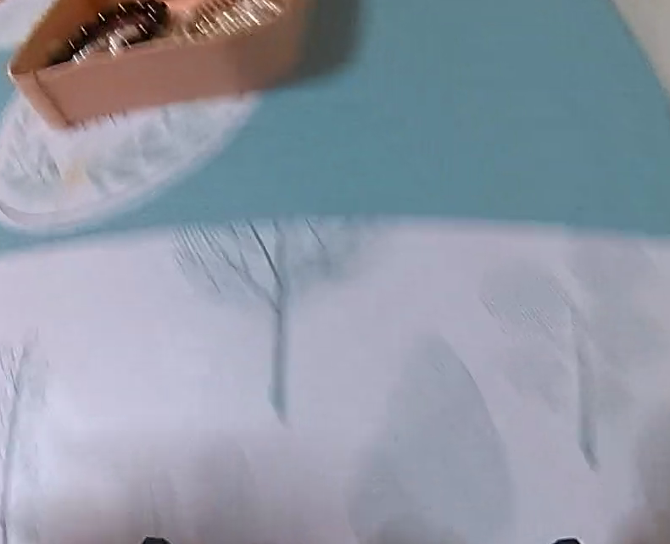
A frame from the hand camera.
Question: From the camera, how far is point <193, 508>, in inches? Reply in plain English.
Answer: The camera is separated from point <193, 508> by 7.0 inches.

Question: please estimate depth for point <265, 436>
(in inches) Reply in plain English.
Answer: From the lens, point <265, 436> is about 7.4 inches away.

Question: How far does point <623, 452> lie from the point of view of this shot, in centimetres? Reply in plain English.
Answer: The estimated depth of point <623, 452> from the camera is 16.9 centimetres.

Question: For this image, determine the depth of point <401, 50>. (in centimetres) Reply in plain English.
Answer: From the lens, point <401, 50> is about 28.5 centimetres away.

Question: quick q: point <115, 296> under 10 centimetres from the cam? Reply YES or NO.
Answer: NO

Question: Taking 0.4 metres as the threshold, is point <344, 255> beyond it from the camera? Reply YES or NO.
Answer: NO

